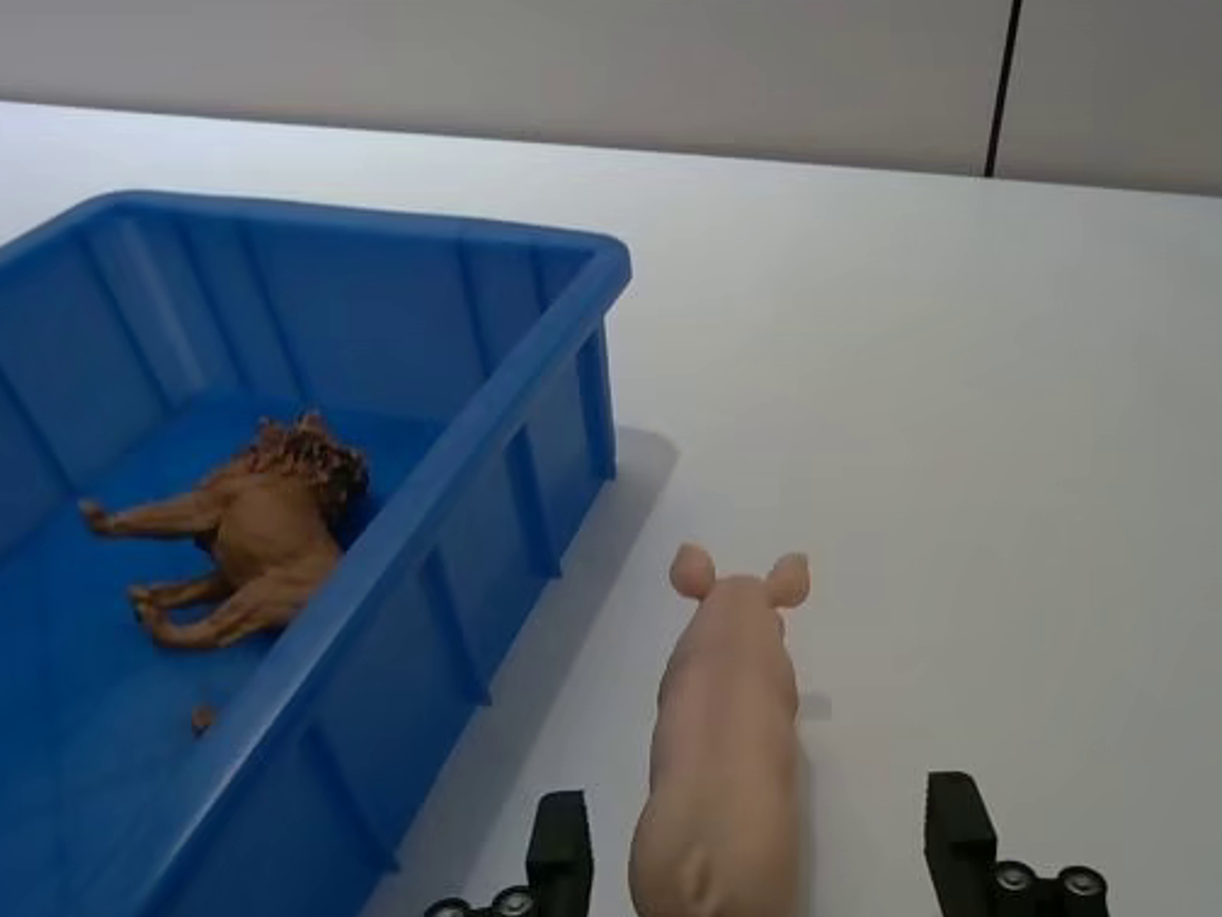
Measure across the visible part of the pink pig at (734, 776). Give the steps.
Real size ~ 2.6 cm
Endpoints: (650, 769), (793, 782)
Apparent size = sqrt((793 - 650)**2 + (782 - 769)**2) = 144 px
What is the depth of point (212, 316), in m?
0.319
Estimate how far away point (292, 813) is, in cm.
16.8
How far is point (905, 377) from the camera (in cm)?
35.4
